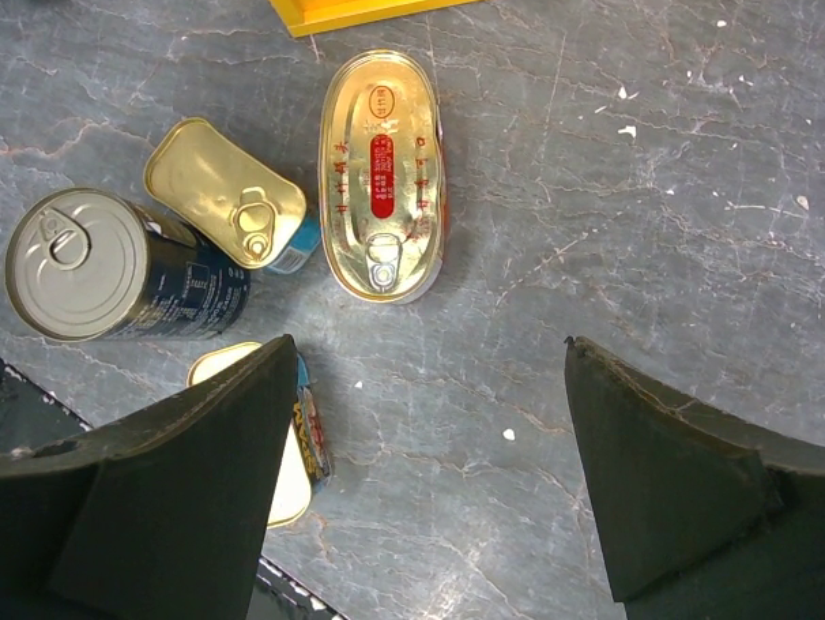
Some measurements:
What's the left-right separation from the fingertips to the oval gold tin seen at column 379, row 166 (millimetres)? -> 30 mm to the left
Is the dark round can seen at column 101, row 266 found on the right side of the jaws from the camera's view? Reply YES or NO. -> NO
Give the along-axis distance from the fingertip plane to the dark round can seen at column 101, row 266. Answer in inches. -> 3.5 in
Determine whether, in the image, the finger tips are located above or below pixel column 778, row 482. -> above
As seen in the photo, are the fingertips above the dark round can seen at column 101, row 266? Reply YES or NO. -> NO
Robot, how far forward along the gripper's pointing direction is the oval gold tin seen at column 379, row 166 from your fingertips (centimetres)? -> 17.1 cm
